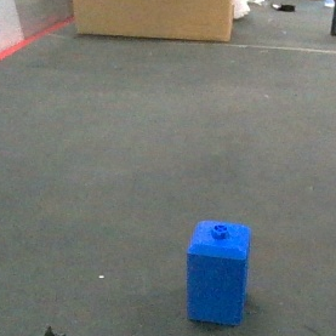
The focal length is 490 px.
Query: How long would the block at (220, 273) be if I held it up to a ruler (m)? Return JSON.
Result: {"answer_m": 0.084}
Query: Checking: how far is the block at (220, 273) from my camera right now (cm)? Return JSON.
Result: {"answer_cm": 37.6}
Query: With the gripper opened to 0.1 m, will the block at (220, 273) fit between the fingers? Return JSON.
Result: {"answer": true}
